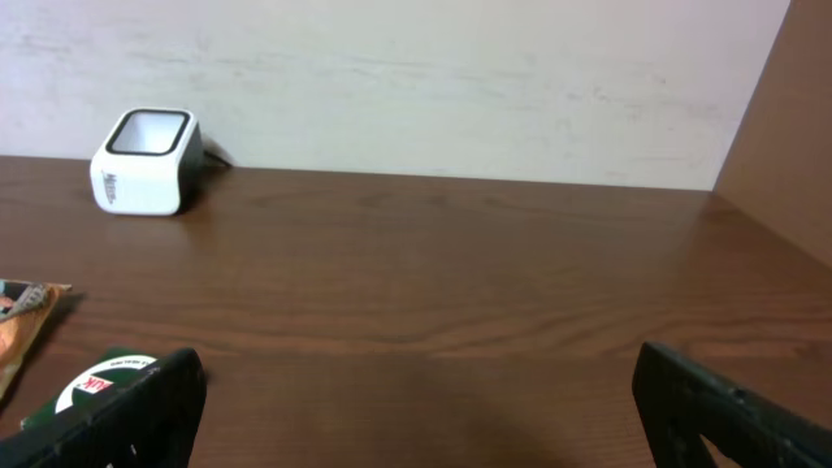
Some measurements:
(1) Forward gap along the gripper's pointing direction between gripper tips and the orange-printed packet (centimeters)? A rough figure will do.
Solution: Approx. 17 centimeters.
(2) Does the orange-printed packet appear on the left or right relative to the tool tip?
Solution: Left!
